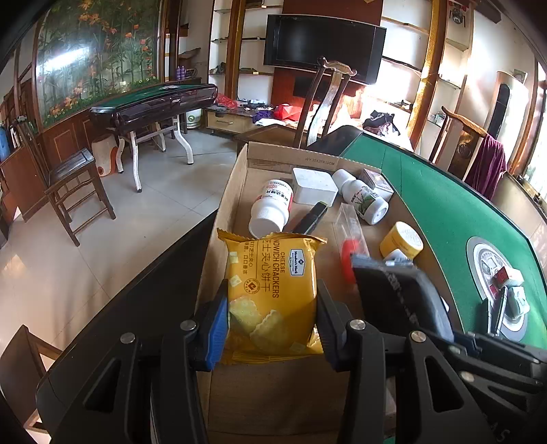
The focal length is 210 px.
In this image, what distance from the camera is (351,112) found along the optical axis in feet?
6.012

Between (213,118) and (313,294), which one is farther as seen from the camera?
(213,118)

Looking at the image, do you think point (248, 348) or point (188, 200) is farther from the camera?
point (188, 200)

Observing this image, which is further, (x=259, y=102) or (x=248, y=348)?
(x=259, y=102)

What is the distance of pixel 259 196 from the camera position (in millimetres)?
188

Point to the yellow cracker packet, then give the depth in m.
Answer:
(272, 290), 0.103 m

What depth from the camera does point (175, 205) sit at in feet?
4.552

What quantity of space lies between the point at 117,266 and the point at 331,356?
1.305 meters

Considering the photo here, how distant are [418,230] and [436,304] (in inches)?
5.09

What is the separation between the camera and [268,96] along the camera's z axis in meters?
2.208

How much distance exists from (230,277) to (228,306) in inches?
0.60

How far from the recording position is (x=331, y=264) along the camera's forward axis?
0.182m

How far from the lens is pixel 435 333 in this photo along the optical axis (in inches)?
3.19

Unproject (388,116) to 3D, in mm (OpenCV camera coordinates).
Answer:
(985, -962, 1397)

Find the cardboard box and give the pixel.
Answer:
[239,178]

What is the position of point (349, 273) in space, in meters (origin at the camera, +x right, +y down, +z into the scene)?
(0.065, 0.037, 0.169)

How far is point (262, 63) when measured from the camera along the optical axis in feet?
6.281

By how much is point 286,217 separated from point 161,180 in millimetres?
1757

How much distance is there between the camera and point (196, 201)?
143.9 centimetres
